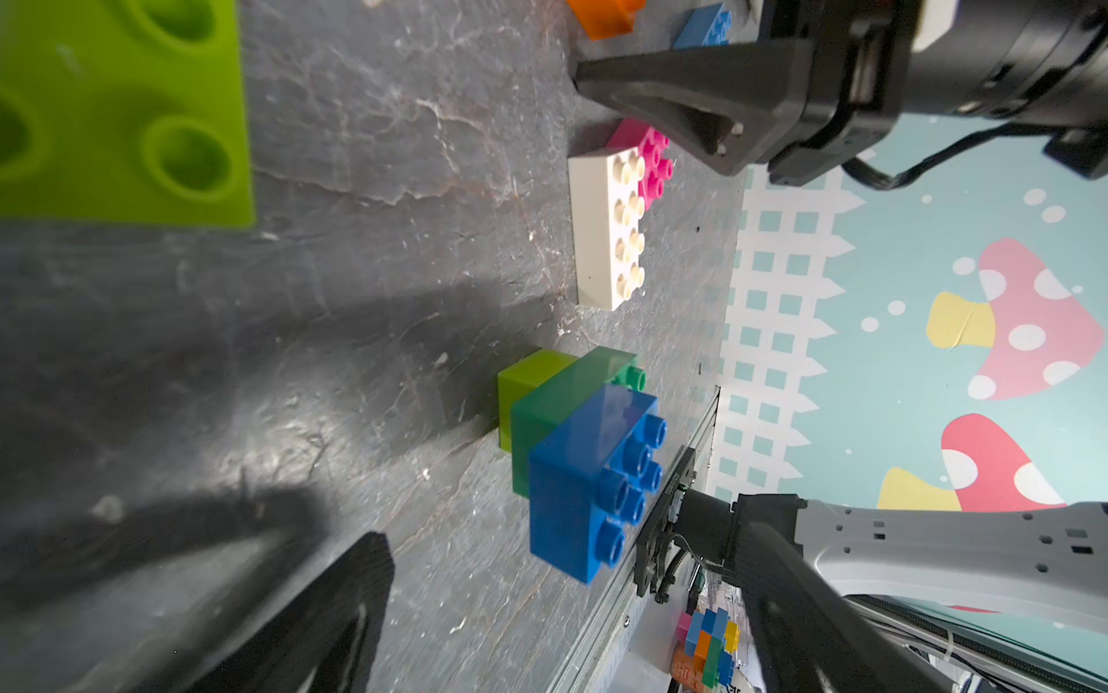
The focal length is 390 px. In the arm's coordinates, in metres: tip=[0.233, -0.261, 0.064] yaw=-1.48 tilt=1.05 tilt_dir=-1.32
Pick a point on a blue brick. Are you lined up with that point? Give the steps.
Blue brick: at (594, 468)
Where the gripper would land, going straight down: (415, 482)
Offset right in the image: about 0.016 m
Offset up in the image: about 0.015 m
Image right, in the arm's axes = (cos(yaw), sin(yaw)) = (cos(-1.48), sin(-1.48)) = (0.091, -0.996)
Image up, in the arm's axes = (-sin(yaw), cos(yaw)) = (0.996, 0.091)
Move = offset right * image right + offset up * image up = 0.016 * (0.091, -0.996) + 0.015 * (0.996, 0.091) = (0.016, -0.015) m
Goal = tip + move = (0.233, -0.261) + (0.016, -0.015) = (0.249, -0.276) m
Distance to move = sqrt(0.016^2 + (-0.015)^2) = 0.022 m
Lined up (within 0.02 m)? 0.022 >= 0.02, so no
